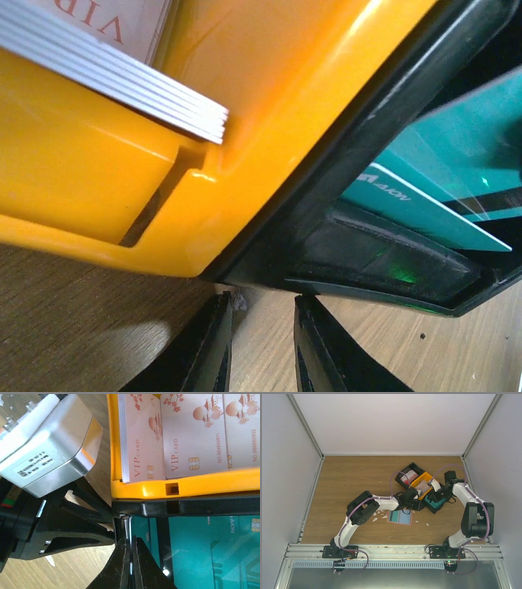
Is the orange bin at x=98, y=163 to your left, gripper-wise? Yes
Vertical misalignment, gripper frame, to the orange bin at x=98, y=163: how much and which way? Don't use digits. Up six centimetres
